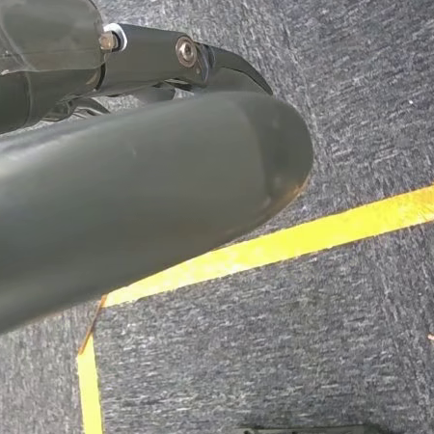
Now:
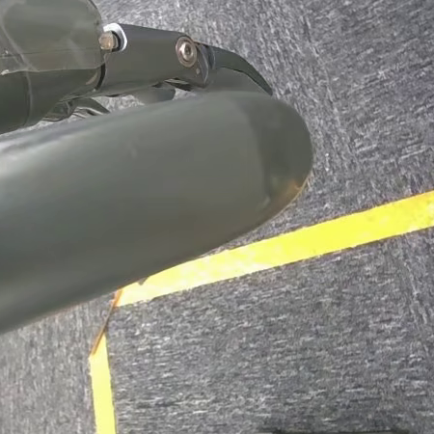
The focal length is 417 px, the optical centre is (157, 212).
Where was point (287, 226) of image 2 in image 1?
[267, 228]
